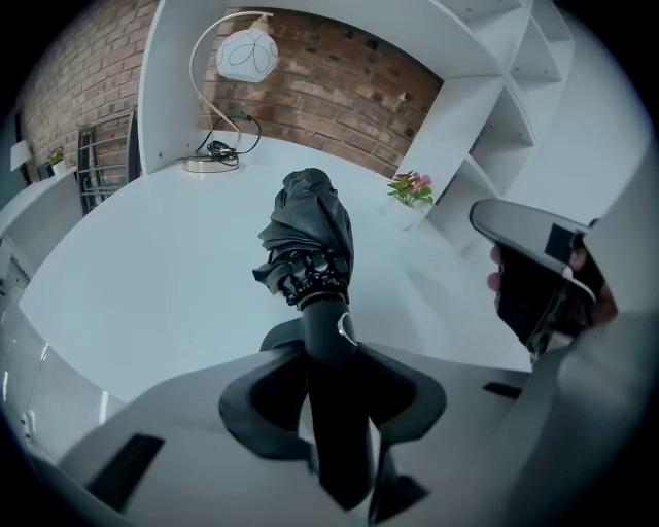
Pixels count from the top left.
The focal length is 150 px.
How far into the scene is the black umbrella at [306, 233], counting from the camera?
Answer:
0.109 m
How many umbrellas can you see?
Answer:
One umbrella.
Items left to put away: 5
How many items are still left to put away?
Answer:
There are 5 items left to put away.
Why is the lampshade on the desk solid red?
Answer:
The lampshade isn't red; it is white with a dark looping line pattern.
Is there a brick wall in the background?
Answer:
Yes, there is a brick wall behind the white furniture.
The spot at [233, 353] and the spot at [397, 246]: how much farther off is the second one?
Answer:
0.233 m
Next, the distance between the black umbrella at [306, 233] and the spot at [406, 287].
Answer:
0.224 m
